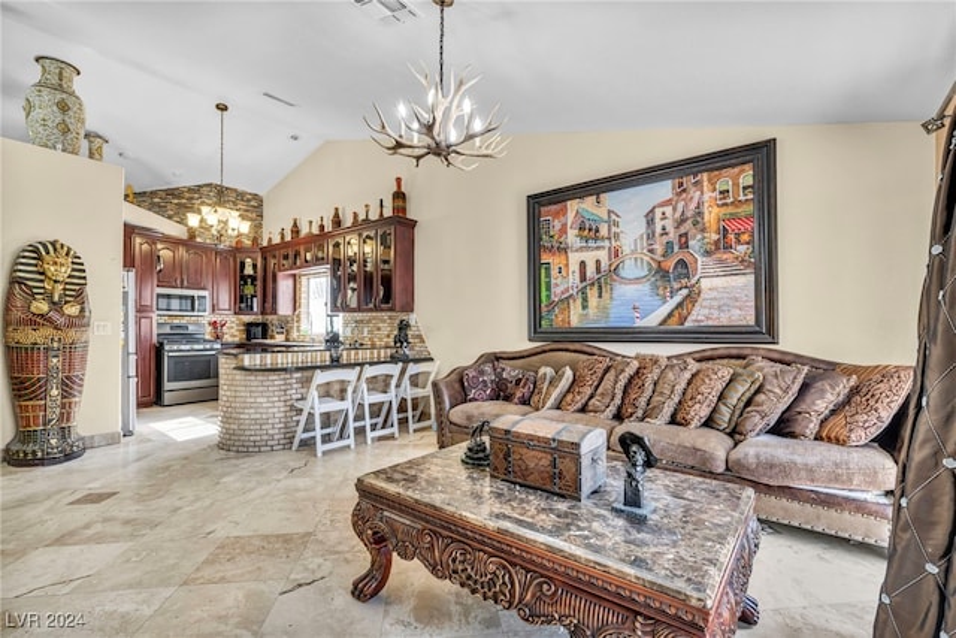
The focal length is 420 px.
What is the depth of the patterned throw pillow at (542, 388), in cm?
376.8
